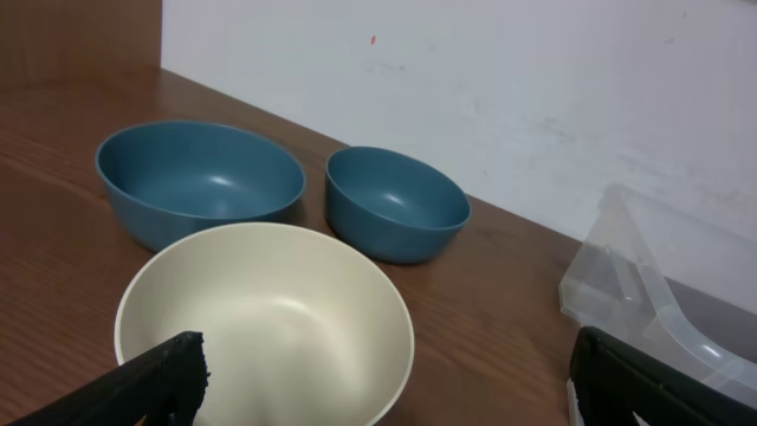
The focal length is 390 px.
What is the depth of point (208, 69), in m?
0.633
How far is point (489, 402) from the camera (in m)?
0.299
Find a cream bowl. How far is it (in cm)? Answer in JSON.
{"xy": [292, 305], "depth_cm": 30.0}
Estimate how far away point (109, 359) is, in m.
0.238
